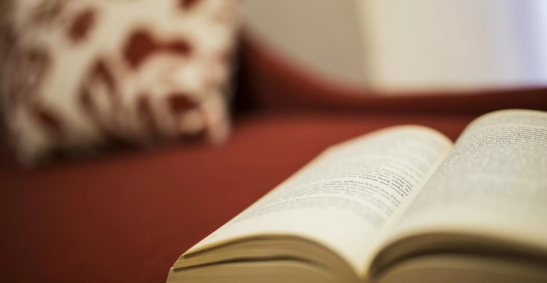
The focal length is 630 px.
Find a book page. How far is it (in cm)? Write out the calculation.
Pixel: (344, 193)
Opposite edges: (186, 253), (451, 143)
Size in pixels = sqrt((451 - 186)**2 + (253 - 143)**2) = 287 px
Physical size ~ 18.0 cm
Depth = focal length * physical size / size in pixels = 630 * 18.0 / 287 = 39.5 cm
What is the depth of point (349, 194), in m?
0.383
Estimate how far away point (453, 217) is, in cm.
32.1
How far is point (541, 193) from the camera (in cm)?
33.3
